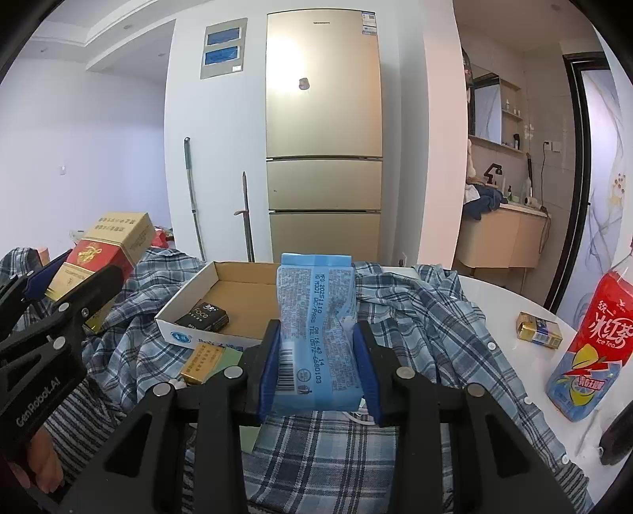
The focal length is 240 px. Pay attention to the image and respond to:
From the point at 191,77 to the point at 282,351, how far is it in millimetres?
1985

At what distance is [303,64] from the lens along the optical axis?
0.814 metres

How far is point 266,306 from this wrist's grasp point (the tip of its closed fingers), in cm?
24.8

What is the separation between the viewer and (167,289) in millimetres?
379

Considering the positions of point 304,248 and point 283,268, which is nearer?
point 283,268

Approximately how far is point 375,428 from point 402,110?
5.477ft

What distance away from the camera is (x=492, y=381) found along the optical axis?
177 millimetres

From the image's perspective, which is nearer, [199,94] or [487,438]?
[487,438]

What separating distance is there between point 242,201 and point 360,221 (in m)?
0.902

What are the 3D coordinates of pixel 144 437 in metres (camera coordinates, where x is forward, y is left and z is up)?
(0.044, 0.050, -0.051)

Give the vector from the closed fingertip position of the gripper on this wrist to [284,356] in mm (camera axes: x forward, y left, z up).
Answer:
(-29, 15, -4)

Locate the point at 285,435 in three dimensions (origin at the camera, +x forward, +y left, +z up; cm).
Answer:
(17.6, 2.7, -15.2)

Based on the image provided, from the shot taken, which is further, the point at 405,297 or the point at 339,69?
the point at 339,69

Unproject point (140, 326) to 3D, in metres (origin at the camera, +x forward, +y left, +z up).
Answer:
(0.283, 0.259, -0.093)

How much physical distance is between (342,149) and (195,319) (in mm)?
939

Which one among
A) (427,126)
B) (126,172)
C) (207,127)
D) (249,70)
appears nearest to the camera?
(427,126)

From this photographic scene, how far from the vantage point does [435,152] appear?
3.345 ft

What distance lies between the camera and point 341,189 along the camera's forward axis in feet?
3.452

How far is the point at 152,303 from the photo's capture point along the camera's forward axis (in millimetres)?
323

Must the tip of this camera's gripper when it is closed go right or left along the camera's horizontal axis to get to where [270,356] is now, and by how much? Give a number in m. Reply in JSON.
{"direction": "left", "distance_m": 0.019}

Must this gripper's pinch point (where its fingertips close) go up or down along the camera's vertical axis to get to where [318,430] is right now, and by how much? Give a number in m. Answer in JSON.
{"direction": "down", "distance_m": 0.113}

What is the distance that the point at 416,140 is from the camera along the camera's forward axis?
45.22 inches

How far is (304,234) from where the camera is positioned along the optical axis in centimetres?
114.2

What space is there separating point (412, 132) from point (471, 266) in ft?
2.874

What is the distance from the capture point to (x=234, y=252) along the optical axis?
69.20 inches

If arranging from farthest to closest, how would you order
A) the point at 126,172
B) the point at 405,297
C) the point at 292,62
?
the point at 126,172 > the point at 292,62 > the point at 405,297

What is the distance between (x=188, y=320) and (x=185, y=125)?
5.588ft
